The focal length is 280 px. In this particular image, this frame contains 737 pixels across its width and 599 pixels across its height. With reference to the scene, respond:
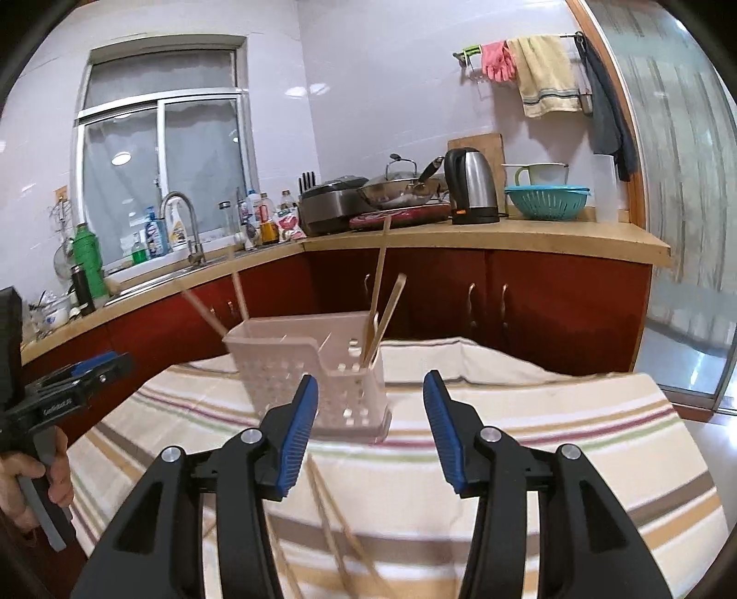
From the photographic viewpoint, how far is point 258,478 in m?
0.063

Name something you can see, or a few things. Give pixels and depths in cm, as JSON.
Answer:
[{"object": "utensil basket", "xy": [345, 398], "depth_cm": 29.5}, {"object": "striped cloth", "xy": [553, 415], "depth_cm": 28.4}]

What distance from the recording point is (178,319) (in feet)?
2.441

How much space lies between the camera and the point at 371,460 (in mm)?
287

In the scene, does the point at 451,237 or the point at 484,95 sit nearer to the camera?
the point at 451,237

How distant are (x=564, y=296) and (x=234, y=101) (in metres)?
2.035

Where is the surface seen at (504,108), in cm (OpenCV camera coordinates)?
(53.4, -80.1, 81.3)

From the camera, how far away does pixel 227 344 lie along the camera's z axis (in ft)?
1.018

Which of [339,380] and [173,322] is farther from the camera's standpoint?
[173,322]

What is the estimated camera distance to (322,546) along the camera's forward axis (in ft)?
0.614

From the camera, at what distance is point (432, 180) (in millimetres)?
910

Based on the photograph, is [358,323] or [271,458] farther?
[358,323]

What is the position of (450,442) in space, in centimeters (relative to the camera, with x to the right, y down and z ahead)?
(2.5, 4.1, 7.8)

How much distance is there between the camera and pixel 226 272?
0.843 m

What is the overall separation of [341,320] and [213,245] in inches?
50.53

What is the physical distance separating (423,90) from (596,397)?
1.360 metres

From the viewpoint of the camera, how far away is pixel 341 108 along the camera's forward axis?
4.473 ft

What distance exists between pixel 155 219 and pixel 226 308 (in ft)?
2.449
